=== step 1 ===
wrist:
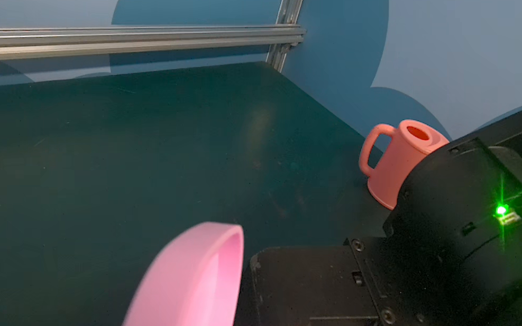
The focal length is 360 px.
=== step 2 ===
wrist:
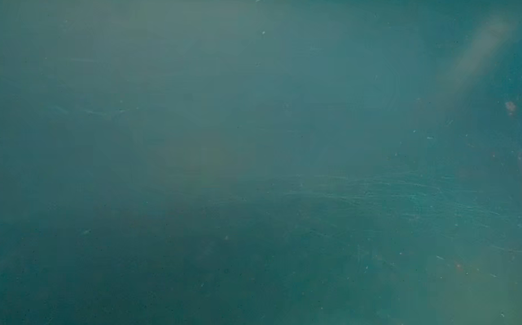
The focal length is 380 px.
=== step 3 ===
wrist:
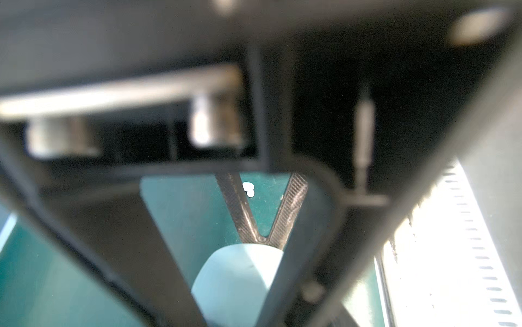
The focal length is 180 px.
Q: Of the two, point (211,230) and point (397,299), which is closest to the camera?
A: point (397,299)
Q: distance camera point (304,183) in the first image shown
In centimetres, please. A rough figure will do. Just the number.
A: 56
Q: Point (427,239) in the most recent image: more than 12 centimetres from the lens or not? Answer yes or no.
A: Yes
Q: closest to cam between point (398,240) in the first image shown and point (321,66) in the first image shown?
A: point (398,240) in the first image shown
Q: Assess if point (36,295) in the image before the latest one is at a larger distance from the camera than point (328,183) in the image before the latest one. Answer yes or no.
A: No
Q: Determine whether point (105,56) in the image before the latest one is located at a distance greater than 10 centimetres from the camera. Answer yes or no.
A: Yes
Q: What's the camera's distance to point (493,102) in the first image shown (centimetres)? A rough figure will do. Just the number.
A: 58
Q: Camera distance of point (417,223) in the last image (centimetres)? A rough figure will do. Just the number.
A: 26
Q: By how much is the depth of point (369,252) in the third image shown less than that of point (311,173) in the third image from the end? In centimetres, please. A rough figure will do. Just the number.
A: 54
